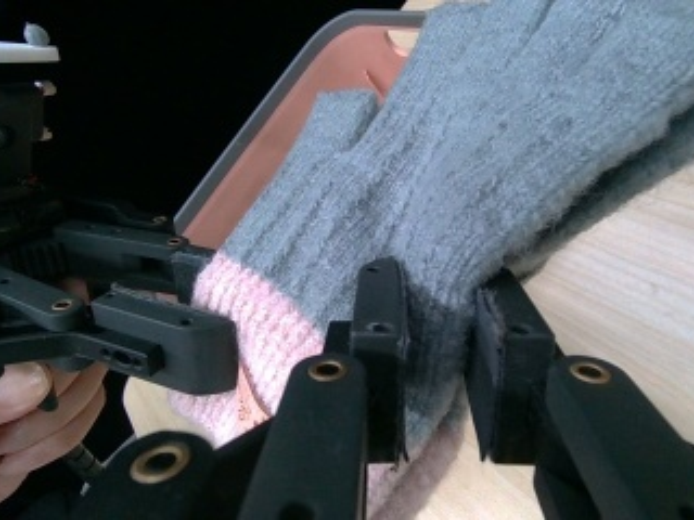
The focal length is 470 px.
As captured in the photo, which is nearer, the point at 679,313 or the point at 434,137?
the point at 434,137

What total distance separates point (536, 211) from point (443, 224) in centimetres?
1.8

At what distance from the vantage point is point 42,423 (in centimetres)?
18.5

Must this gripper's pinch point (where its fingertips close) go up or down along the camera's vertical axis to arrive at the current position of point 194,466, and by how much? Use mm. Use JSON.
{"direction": "down", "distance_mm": 17}

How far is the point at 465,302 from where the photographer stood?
8.9 cm

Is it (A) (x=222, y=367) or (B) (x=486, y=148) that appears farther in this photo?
(A) (x=222, y=367)

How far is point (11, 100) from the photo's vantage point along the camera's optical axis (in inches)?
6.93

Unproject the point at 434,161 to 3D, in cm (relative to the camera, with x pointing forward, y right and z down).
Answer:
(10.3, 2.0, -2.2)

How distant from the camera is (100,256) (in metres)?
0.182

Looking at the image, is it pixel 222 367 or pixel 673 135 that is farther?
pixel 222 367

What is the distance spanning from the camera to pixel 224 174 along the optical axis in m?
0.384

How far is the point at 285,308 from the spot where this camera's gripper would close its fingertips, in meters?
0.035

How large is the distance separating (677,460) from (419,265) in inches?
2.20

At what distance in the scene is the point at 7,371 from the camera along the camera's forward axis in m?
0.148

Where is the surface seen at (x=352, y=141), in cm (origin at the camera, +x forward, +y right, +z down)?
(14.0, 0.2, -3.5)

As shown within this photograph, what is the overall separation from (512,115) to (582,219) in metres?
0.025

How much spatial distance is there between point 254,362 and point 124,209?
0.104 m

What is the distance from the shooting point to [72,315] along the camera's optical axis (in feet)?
0.446

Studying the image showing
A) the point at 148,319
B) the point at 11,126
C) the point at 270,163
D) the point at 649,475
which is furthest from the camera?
the point at 270,163

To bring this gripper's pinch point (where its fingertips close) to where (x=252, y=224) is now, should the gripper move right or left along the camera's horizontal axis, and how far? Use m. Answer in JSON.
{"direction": "left", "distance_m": 0.045}

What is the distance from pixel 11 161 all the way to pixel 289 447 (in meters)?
0.186

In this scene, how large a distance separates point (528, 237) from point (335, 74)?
349 mm

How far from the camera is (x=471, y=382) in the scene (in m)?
0.088

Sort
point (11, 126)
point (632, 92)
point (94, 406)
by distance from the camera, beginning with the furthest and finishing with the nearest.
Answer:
1. point (94, 406)
2. point (11, 126)
3. point (632, 92)

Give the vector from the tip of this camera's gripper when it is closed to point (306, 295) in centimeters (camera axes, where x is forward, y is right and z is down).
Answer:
(0.5, -2.7, 0.2)

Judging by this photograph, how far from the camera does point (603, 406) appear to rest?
57 mm

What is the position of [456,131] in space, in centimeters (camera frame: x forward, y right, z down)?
(10.2, 2.4, -2.8)
